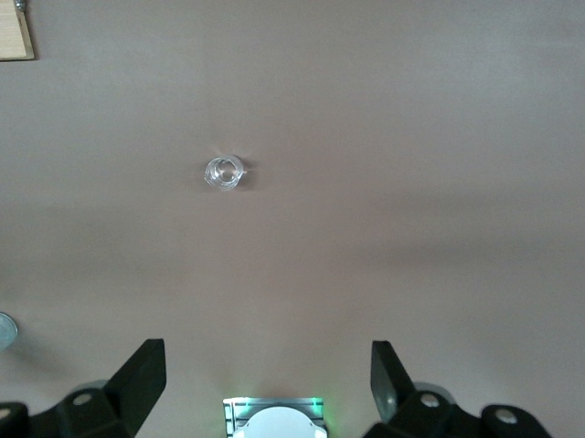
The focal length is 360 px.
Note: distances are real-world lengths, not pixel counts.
- Euclidean distance the spot at pixel (x=562, y=253) to the spot at pixel (x=560, y=91): 27 centimetres
- distance from camera to the spot at pixel (x=562, y=253): 60 centimetres
- the spot at pixel (x=372, y=35) or the spot at pixel (x=198, y=384) farther away: the spot at pixel (x=198, y=384)
- camera depth of the spot at pixel (x=560, y=91): 52 centimetres
- viewer distance to the spot at pixel (x=471, y=118): 54 centimetres
- estimated depth of the spot at pixel (x=129, y=85): 53 centimetres
